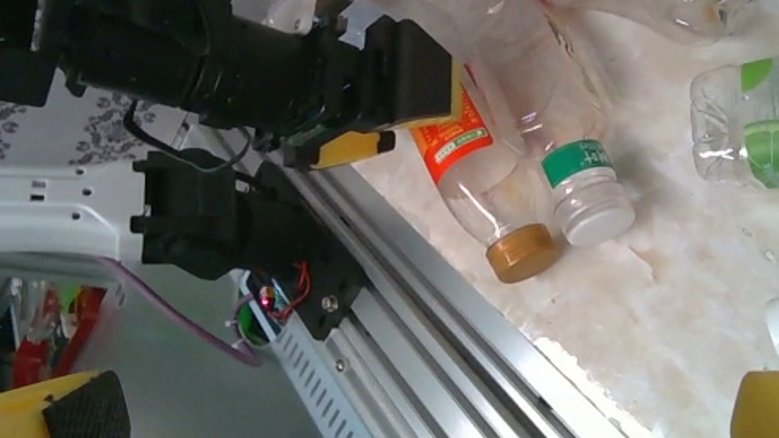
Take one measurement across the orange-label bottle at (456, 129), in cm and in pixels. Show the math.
Real size ≈ 4.6 cm
Edge pixels: (421, 155), (480, 113)
Apparent size = √((480 - 421)² + (155 - 113)²) = 72 px
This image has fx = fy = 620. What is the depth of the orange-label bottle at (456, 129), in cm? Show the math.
Distance = focal length × real size / apparent size = 620 × 4.6 / 72 = 39.6 cm
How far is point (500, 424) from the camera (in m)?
0.382
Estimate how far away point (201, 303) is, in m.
0.649
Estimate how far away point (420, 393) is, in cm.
43.1
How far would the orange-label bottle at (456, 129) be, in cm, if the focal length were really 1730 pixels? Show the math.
Distance = focal length × real size / apparent size = 1730 × 4.6 / 72 = 110.5 cm
